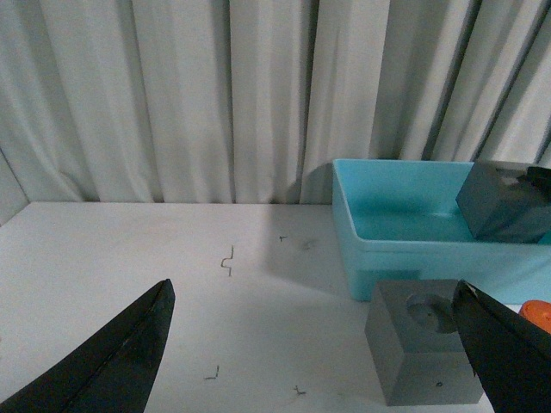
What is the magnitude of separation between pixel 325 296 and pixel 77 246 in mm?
387

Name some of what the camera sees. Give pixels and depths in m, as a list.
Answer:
- round-recess cube [424,340]: 0.296 m

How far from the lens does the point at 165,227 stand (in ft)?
1.901

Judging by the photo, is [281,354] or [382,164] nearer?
[281,354]

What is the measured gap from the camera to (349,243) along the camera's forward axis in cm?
42.4

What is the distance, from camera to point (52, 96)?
0.529 meters

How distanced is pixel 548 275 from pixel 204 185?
1.709 feet

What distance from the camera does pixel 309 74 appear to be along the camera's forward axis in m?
0.517

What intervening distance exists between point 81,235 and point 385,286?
1.559ft

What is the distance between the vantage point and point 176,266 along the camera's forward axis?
0.501 meters

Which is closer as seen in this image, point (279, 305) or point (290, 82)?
point (279, 305)

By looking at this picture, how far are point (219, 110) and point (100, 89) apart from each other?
17.8 cm

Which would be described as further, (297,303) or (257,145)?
(257,145)

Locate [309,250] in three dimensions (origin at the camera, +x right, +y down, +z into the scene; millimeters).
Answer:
(53, 61, 535)

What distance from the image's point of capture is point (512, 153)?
0.595 metres

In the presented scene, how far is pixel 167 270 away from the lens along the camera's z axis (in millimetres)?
493

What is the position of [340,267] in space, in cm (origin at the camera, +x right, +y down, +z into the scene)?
(9.5, 8.1, 50.4)

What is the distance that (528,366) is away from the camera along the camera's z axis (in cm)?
7.4
